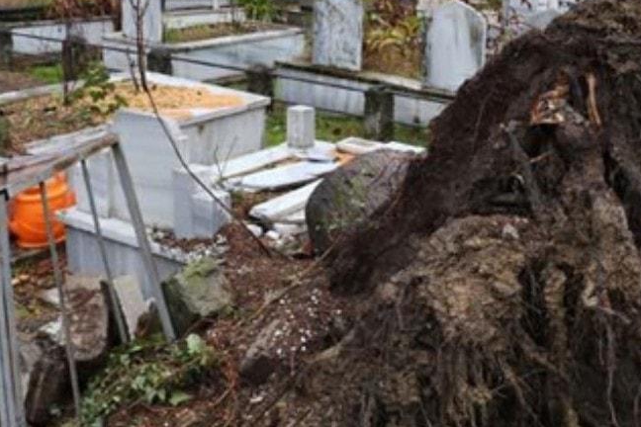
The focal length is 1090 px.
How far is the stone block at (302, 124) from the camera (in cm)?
903.9
